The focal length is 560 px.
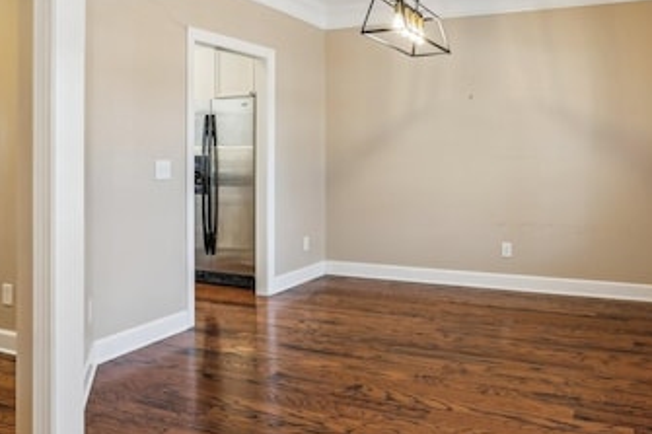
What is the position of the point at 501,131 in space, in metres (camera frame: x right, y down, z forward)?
(1.57, -0.77, 4.81)

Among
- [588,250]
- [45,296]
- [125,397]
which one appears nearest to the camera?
[45,296]

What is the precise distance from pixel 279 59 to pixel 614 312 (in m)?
3.46

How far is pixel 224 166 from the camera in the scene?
5453 mm

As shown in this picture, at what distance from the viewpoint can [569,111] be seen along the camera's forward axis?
4.48 metres

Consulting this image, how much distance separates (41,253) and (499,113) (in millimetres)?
3844

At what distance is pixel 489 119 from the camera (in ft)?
15.9

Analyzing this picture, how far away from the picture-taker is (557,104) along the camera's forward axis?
14.9ft

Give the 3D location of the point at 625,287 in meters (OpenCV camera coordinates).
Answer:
(2.49, 0.58, 4.44)

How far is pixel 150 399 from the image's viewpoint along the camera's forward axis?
9.92ft

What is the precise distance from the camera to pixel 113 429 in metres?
2.73

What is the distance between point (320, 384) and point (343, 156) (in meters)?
2.92

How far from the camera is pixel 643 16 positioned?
4.14m

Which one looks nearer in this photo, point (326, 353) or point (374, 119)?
point (326, 353)

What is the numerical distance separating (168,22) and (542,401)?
10.7 feet

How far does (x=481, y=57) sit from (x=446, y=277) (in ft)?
6.73

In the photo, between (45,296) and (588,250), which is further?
(588,250)

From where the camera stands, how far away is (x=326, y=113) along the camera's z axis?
5634 mm

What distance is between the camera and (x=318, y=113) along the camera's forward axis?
218 inches

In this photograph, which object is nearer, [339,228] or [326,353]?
[326,353]

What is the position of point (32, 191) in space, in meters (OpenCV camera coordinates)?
(-1.00, -0.10, 2.08)

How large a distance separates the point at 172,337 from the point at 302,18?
3.01m

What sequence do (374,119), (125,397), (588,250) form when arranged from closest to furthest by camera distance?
1. (125,397)
2. (588,250)
3. (374,119)
